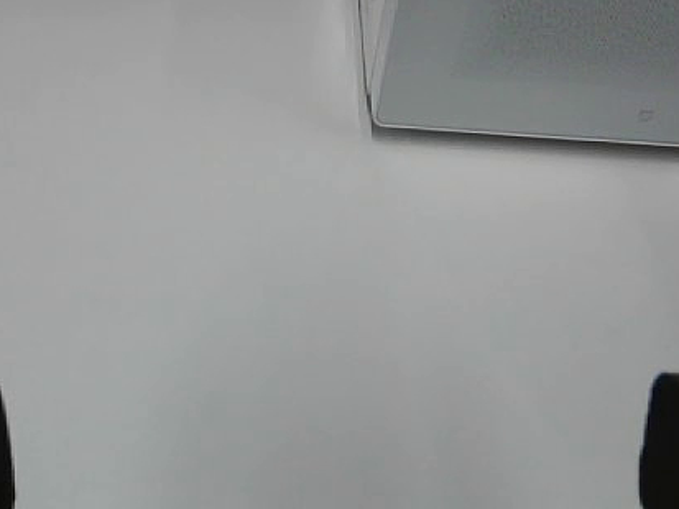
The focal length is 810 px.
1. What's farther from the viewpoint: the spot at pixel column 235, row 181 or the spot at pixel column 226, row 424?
spot at pixel column 235, row 181
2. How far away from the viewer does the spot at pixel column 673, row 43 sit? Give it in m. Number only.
0.44
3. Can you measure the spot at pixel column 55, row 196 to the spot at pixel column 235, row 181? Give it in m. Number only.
0.10
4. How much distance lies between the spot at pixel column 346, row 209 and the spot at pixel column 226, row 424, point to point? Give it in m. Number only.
0.15
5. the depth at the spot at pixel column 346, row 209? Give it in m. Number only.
0.46
